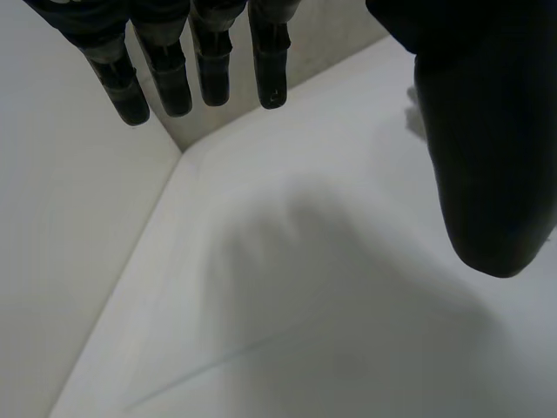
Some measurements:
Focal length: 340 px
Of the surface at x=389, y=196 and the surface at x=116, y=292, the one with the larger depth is the surface at x=116, y=292.
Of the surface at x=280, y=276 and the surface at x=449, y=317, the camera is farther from the surface at x=280, y=276.
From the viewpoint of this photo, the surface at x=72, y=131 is 0.372 metres away.
